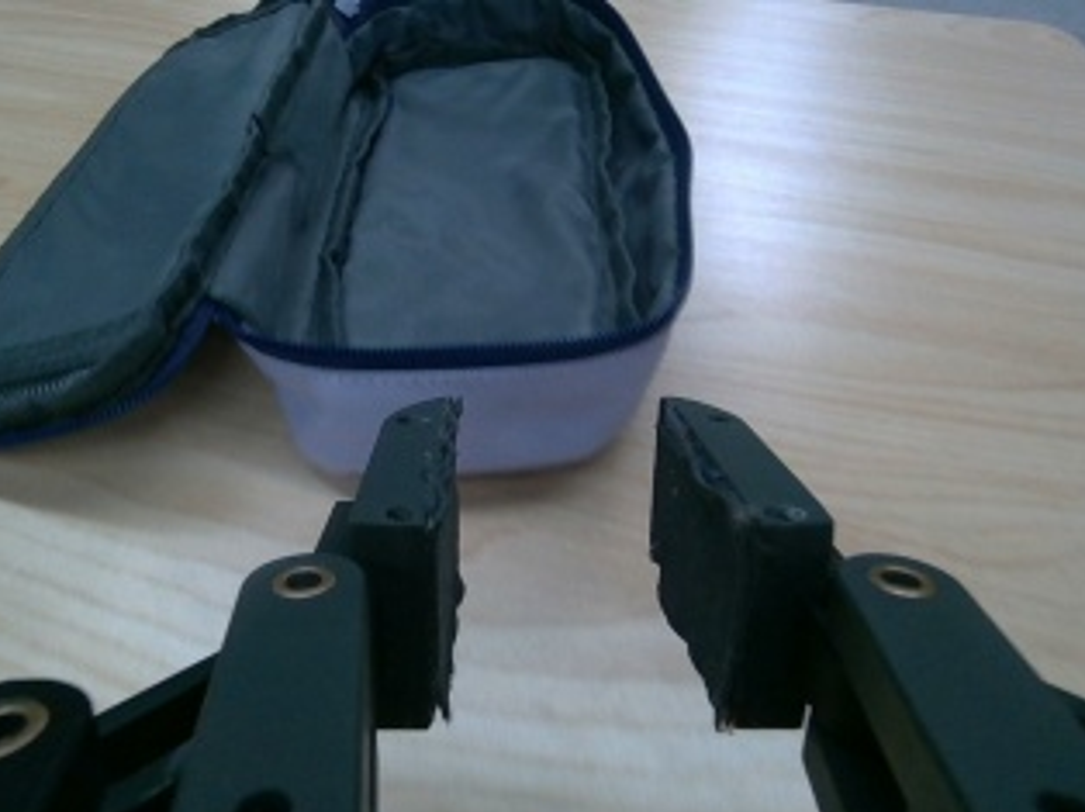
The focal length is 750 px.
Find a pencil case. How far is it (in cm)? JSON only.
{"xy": [457, 226], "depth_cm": 26.5}
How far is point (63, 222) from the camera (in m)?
0.23
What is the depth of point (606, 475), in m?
0.20
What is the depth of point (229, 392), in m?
0.22
